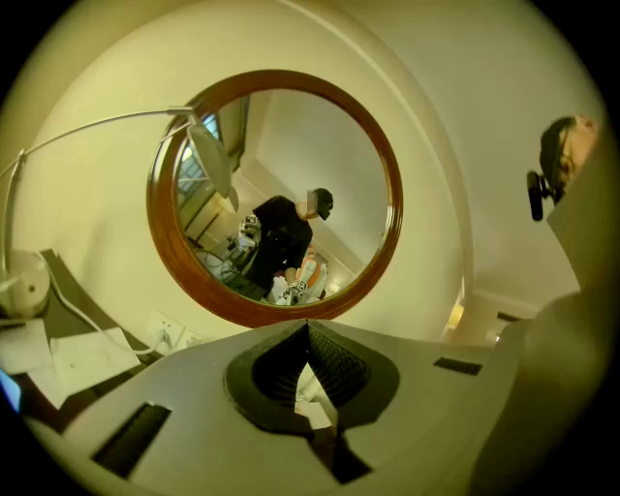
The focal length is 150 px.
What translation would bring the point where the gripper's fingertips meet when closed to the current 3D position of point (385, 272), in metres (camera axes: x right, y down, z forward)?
(0.313, 0.056, 0.437)

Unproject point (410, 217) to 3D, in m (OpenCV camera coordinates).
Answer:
(0.473, -0.129, 0.576)

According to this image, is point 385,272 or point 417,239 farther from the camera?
point 417,239

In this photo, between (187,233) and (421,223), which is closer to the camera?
(187,233)

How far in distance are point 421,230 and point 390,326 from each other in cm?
52.5

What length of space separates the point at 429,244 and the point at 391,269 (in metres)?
0.383

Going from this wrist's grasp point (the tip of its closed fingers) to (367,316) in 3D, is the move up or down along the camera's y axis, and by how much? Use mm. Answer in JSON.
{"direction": "down", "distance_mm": 238}

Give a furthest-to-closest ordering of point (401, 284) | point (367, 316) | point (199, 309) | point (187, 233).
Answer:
1. point (401, 284)
2. point (367, 316)
3. point (199, 309)
4. point (187, 233)

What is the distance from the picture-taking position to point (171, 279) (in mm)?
278

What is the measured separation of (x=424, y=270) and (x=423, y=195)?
16.63 inches

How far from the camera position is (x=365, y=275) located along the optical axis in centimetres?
48.7

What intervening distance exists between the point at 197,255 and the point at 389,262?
2.067 feet

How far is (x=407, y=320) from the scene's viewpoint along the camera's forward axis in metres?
0.707

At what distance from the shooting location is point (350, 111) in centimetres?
37.8

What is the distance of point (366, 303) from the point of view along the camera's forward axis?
529 millimetres

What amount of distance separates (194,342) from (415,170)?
41.52 inches

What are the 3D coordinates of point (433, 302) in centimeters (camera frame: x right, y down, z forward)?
(96.6, 43.2, 86.1)

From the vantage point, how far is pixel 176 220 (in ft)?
0.853

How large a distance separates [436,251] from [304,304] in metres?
0.905

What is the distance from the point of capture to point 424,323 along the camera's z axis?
85.6 cm

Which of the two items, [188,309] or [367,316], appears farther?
[367,316]

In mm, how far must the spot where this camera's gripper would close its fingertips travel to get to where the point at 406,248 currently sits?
656

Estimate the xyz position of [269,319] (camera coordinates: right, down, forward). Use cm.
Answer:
(-9.6, 19.6, 36.0)

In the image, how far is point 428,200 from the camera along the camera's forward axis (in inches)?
25.31

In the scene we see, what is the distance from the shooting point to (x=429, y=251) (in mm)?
701

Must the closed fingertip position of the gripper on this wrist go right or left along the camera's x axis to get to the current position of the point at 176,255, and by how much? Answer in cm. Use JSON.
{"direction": "left", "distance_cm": 28.9}

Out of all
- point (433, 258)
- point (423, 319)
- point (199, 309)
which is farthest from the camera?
point (423, 319)
